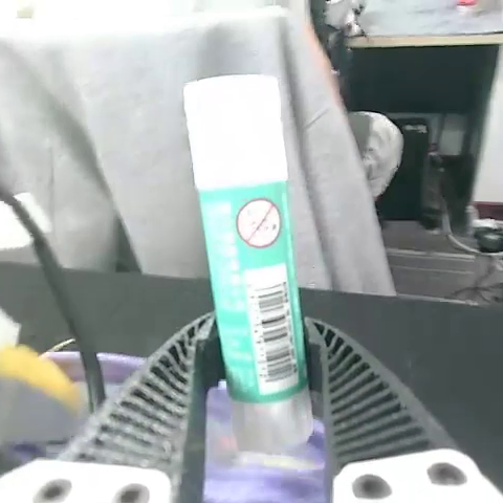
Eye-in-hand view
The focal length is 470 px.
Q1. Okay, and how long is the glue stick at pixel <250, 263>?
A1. 93mm

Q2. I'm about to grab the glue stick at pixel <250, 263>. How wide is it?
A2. 20mm

